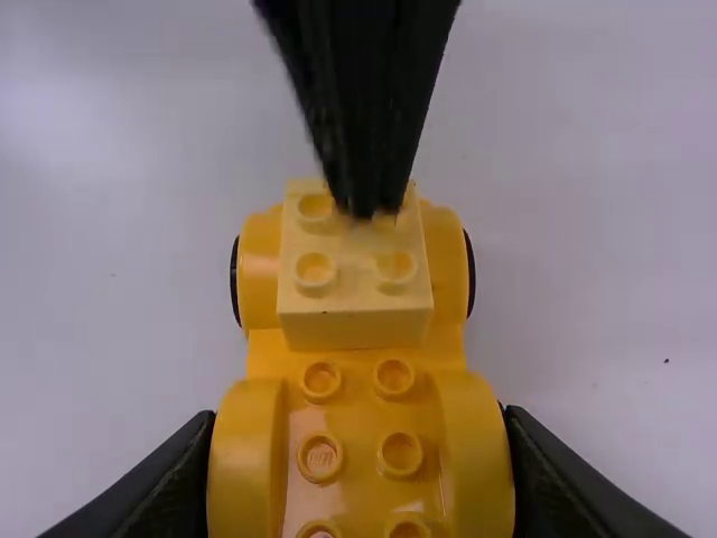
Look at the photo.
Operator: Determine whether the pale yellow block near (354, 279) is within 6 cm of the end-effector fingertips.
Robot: yes
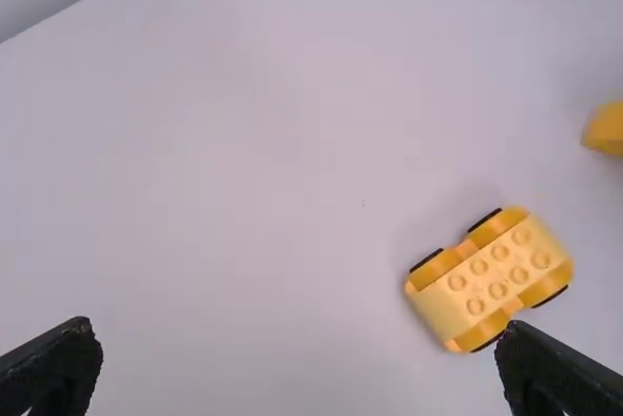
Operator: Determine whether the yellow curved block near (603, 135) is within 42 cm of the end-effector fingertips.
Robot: yes
